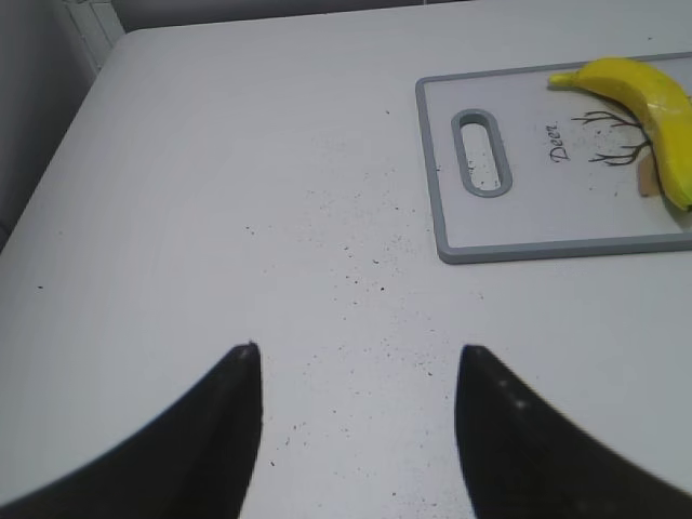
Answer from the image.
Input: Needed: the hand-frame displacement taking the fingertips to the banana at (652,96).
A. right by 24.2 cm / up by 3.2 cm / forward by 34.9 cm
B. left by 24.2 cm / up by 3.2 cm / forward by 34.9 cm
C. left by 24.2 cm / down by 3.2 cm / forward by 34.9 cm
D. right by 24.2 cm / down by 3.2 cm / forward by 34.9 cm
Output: A.
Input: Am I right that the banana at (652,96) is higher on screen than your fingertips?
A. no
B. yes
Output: B.
